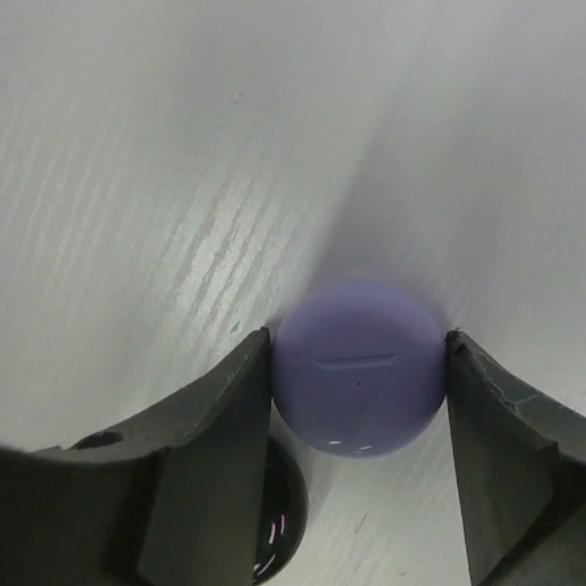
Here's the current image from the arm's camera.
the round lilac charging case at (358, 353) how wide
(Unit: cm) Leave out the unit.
4.4

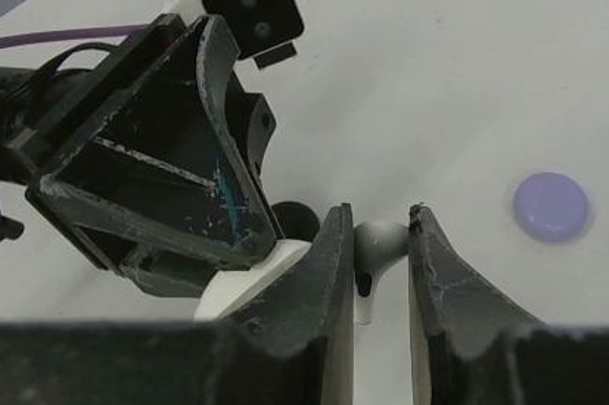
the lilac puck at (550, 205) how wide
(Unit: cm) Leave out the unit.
4.8

